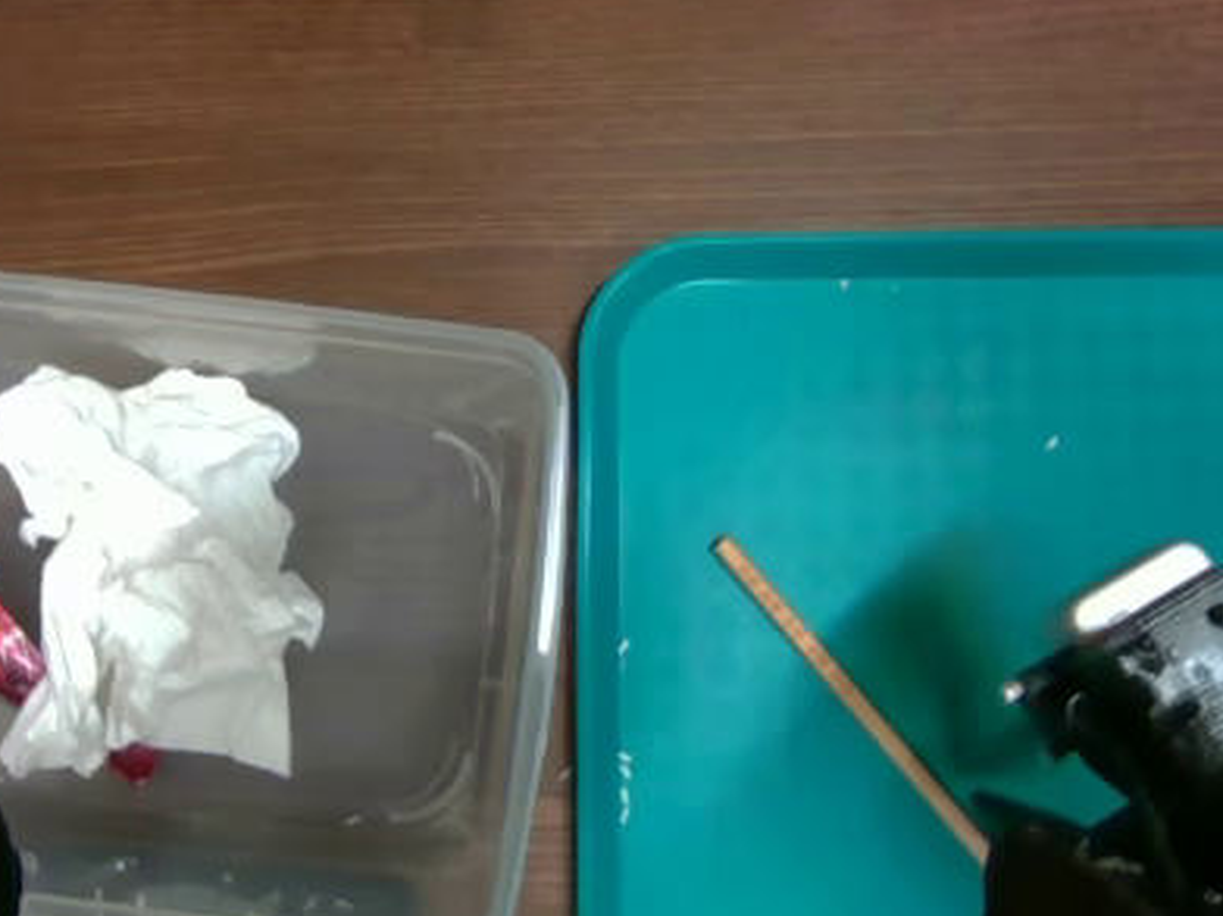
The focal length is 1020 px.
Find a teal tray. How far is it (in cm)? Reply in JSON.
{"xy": [958, 411], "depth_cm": 38.7}
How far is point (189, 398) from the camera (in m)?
0.364
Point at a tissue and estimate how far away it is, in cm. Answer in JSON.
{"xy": [145, 464], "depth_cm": 35.1}
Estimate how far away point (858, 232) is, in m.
0.397
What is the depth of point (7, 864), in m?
0.096
